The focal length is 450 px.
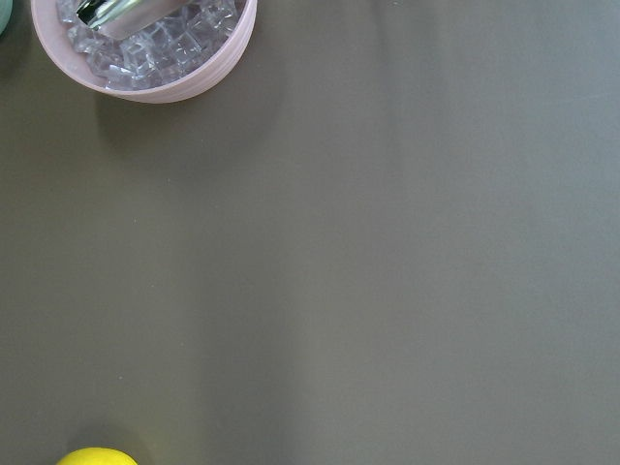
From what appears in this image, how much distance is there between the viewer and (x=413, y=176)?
1.410 ft

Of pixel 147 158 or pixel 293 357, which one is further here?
pixel 147 158

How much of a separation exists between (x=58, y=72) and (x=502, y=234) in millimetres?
489

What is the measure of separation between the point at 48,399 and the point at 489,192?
0.483 meters

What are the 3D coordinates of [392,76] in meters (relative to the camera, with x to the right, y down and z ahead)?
(0.080, -0.153, 0.441)

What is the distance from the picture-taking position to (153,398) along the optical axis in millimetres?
442

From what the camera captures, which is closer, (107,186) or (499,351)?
(499,351)

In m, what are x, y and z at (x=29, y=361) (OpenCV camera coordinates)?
(-0.290, 0.135, 0.460)

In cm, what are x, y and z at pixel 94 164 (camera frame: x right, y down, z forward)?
(-22.8, -7.0, 47.0)

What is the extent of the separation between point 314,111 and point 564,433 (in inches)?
14.76

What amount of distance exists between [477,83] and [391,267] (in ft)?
0.640

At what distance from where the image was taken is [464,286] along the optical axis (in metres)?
0.416

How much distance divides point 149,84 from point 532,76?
0.360 metres

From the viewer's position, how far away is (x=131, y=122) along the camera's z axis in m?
0.470

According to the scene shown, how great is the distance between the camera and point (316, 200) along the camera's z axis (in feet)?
1.441

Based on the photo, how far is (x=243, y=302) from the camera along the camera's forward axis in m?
0.439

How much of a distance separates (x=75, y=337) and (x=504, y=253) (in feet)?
1.413

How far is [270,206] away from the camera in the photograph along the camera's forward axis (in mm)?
444

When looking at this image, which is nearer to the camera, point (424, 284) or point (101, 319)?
point (424, 284)

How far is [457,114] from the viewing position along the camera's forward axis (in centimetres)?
43.0

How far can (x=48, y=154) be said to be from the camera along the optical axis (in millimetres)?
477
